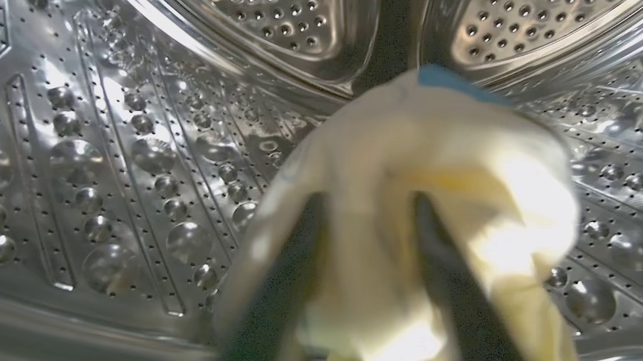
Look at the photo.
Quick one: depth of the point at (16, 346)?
The depth is 11.1 centimeters.
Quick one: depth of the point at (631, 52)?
The depth is 19.1 centimeters.
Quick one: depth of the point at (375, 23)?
The depth is 24.3 centimeters.
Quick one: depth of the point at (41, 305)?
The depth is 12.2 centimeters.
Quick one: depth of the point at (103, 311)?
The depth is 13.3 centimeters.
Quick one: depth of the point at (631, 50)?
The depth is 19.2 centimeters.
